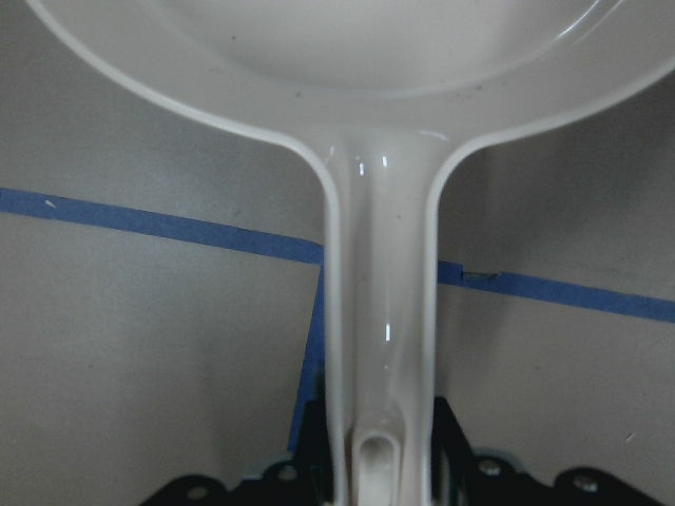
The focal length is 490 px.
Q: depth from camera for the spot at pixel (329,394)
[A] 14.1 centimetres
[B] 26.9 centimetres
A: [A]
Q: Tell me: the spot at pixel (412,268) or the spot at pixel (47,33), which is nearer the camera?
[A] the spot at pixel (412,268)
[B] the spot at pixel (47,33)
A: [A]
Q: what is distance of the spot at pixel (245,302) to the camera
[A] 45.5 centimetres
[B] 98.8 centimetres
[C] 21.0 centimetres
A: [C]
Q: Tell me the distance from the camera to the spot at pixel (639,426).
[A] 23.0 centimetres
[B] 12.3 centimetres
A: [A]
